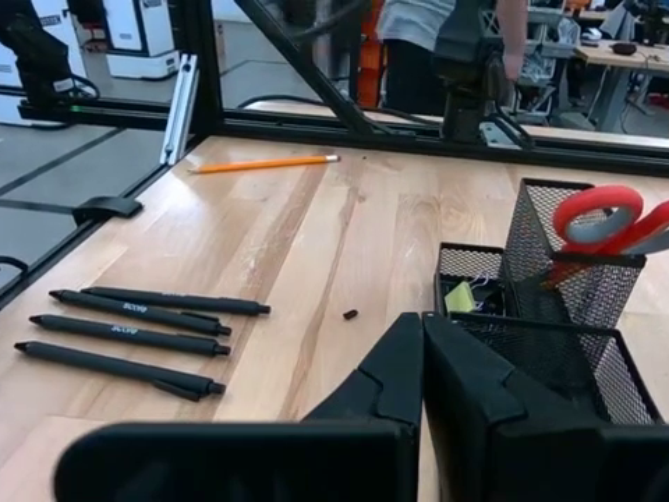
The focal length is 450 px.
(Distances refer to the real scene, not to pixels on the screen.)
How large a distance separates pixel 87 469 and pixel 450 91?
612mm

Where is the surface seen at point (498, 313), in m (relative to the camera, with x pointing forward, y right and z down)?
(0.312, 0.118, 0.044)

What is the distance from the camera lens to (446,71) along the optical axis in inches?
21.75

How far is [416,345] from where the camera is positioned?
0.082 m

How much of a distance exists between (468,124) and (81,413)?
1.741ft

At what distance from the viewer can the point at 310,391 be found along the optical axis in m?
0.282

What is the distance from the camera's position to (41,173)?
2.507 metres

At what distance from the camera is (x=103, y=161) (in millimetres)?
2729

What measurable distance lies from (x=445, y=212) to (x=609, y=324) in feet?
0.784

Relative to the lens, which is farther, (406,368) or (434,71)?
(434,71)

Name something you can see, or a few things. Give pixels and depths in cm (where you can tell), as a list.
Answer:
- yellow block (460, 296): 31.9 cm
- person (413, 41)

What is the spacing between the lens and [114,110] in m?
0.680

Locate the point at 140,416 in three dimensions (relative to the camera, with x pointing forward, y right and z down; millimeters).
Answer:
(269, -111, 95)

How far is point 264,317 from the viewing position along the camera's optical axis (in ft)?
1.115

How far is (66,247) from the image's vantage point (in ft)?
1.354

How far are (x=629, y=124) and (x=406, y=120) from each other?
2941 mm

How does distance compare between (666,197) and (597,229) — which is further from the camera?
(666,197)

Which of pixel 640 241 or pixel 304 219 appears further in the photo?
pixel 304 219
